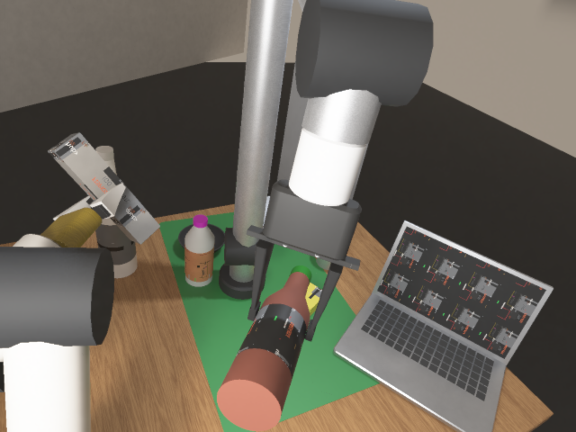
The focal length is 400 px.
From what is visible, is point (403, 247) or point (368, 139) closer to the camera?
point (368, 139)

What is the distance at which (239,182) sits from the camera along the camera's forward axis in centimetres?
76.0

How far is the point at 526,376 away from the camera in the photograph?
188.1 cm

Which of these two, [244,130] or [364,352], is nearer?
[244,130]

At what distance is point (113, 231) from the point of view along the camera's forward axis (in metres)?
0.819

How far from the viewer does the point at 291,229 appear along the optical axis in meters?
0.392

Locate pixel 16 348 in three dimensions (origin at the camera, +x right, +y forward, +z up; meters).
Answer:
(-0.241, 0.355, -0.118)

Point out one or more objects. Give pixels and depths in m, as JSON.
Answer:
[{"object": "laptop", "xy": [443, 328], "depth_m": 0.893}, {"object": "box", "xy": [102, 183], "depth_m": 0.579}, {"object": "bottle", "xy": [267, 357], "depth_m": 0.370}]

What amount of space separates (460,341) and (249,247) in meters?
0.505

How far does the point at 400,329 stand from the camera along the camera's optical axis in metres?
0.877

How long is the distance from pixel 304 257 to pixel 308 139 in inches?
28.27

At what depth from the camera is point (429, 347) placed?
0.847 meters

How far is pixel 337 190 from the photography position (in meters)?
0.356

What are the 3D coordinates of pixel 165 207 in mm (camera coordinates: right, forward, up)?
(-777, 2529, 54)

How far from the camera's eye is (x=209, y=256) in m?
0.870

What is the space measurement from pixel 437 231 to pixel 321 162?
262.2cm

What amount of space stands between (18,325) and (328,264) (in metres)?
0.741
